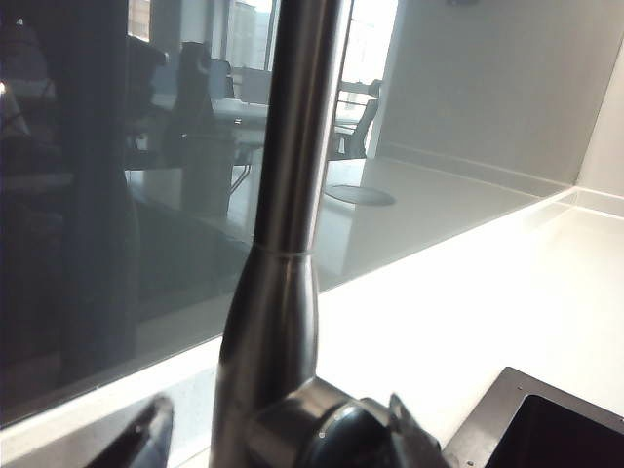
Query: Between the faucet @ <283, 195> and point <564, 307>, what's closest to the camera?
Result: The nearer one is the faucet @ <283, 195>.
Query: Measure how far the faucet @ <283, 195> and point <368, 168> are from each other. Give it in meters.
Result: It's about 0.25 meters.
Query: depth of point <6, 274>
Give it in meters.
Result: Roughly 0.17 meters.
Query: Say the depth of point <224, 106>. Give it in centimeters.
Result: About 21 centimeters.
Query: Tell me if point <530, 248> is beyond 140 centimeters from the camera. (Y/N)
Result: N
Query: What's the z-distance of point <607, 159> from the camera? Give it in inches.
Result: 41 inches or so.
